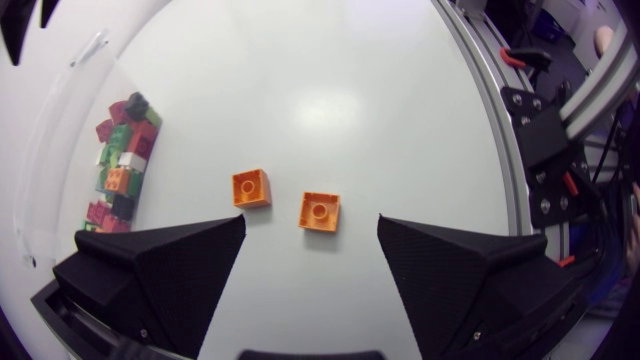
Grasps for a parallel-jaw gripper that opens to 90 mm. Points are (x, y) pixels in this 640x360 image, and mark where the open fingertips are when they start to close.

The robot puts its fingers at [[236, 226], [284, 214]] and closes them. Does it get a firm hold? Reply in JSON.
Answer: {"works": false, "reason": "misses"}

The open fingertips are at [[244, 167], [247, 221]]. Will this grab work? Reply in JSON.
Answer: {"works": true}

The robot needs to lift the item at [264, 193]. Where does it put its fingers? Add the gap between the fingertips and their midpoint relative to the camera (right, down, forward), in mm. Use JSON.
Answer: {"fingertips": [[230, 196], [279, 186]], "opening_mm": 55, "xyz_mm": [-57, 29, 222]}

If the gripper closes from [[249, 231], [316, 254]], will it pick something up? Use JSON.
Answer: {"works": false, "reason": "misses"}

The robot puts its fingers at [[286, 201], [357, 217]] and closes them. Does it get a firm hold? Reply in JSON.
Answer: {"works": true}

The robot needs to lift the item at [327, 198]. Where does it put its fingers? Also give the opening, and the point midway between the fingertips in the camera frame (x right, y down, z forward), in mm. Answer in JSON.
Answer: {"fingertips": [[292, 209], [349, 216]], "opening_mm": 54, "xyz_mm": [9, 46, 204]}

